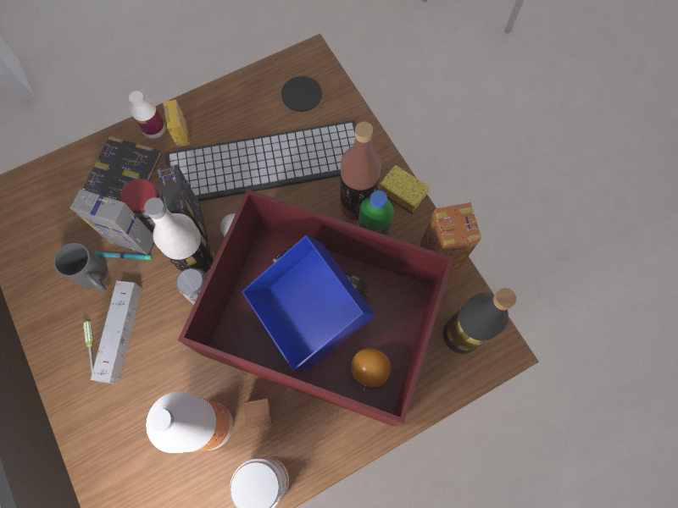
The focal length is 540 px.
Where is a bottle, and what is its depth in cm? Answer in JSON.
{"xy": [376, 213], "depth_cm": 99.6}
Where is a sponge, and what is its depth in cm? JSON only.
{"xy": [403, 189], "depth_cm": 114.8}
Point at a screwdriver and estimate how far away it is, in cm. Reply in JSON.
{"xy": [88, 340], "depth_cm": 106.7}
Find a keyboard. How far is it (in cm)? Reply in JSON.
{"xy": [264, 160], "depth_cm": 119.8}
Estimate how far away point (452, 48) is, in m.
2.25
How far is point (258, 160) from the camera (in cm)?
119.5
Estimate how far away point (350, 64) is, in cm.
221.7
